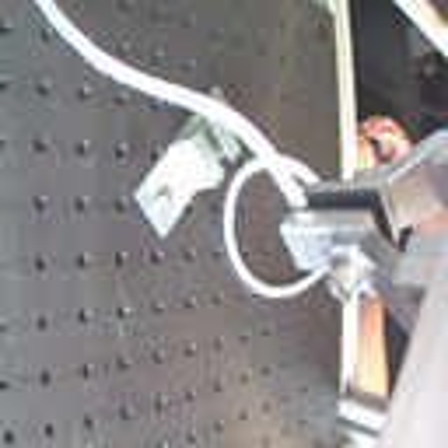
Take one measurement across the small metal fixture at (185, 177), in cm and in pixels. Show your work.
Real size ~ 3.1 cm
Edge pixels: (159, 158), (201, 189)
Size in pixels = sqrt((201 - 159)**2 + (189 - 158)**2) = 52 px
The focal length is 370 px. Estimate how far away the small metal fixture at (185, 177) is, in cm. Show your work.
Depth = focal length * real size / size in pixels = 370 * 3.1 / 52 = 22.1 cm
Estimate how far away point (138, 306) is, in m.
0.22
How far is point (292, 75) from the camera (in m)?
0.32
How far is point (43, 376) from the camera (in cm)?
18.9
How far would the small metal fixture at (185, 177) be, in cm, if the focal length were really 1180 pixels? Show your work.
Depth = focal length * real size / size in pixels = 1180 * 3.1 / 52 = 70.3 cm
